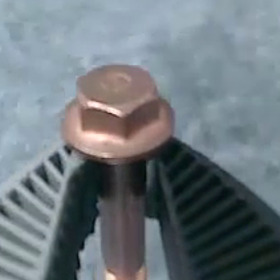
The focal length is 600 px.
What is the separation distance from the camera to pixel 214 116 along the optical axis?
0.598ft

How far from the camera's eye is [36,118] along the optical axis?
0.593ft

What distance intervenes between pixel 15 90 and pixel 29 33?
0.059ft

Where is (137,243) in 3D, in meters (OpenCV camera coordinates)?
(-0.001, 0.022, 0.133)

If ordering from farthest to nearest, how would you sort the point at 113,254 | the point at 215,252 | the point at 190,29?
the point at 190,29
the point at 113,254
the point at 215,252

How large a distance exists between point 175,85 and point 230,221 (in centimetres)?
8.6

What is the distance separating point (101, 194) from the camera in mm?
124

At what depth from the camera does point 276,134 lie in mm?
182

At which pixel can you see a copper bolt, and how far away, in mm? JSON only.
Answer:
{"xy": [119, 113], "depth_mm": 110}

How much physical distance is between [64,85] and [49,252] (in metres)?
0.090

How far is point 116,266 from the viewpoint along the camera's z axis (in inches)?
5.38

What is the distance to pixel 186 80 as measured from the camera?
18.3 cm

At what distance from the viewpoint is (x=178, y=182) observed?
4.44 inches

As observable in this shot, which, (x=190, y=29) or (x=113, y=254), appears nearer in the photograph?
(x=113, y=254)

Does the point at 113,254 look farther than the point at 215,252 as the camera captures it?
Yes

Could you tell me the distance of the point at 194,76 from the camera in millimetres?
183

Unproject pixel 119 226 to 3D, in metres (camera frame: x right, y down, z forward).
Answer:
(-0.004, 0.018, 0.128)
